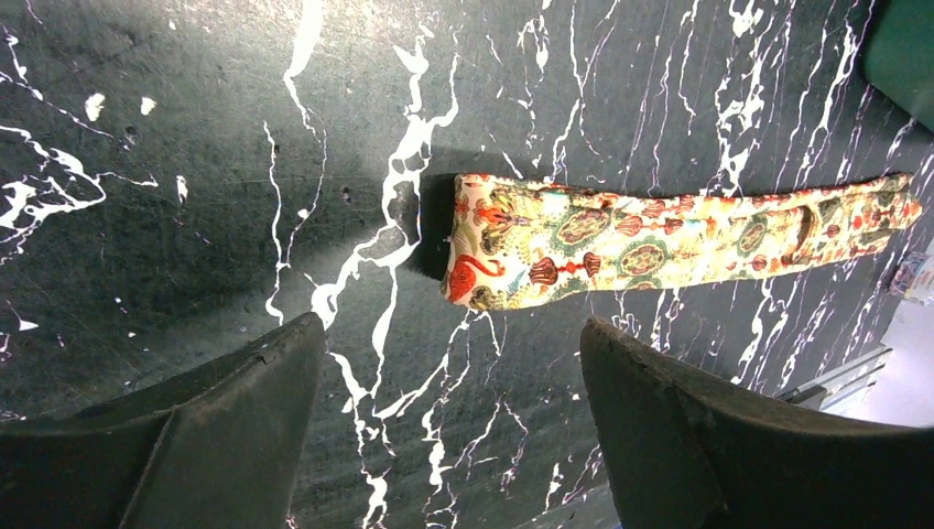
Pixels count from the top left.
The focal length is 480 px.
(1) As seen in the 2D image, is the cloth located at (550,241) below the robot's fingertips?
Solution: no
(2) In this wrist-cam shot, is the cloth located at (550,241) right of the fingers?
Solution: yes
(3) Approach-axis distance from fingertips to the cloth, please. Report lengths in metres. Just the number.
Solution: 0.041
